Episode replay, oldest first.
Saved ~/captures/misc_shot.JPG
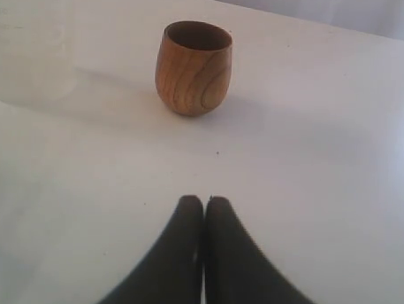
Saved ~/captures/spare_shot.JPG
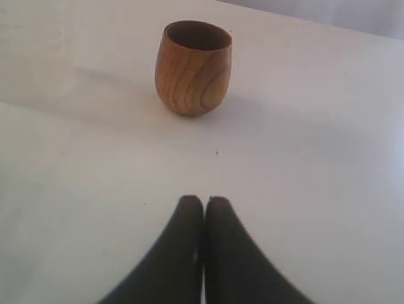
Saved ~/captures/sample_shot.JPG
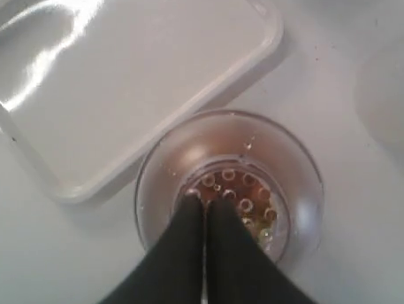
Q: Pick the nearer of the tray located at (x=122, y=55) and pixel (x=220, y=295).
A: pixel (x=220, y=295)
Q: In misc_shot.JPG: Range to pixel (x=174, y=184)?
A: around 36.4 centimetres
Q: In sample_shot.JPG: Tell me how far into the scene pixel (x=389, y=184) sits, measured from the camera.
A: around 34.8 centimetres
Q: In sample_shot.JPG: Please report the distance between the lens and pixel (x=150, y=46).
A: around 36.0 centimetres
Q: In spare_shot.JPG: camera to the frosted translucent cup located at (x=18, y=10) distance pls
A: around 35.9 centimetres
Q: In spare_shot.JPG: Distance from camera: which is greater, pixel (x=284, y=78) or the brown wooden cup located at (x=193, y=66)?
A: pixel (x=284, y=78)
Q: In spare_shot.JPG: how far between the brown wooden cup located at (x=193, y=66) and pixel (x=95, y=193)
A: around 14.1 centimetres
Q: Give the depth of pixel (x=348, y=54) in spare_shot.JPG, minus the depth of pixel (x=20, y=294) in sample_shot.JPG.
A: 26.6 centimetres
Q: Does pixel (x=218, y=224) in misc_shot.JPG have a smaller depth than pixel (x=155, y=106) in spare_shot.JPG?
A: yes
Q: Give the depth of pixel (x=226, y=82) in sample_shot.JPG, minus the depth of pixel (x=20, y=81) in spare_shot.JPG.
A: -5.4 centimetres
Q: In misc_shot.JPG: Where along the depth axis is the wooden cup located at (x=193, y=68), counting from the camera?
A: around 39.2 centimetres
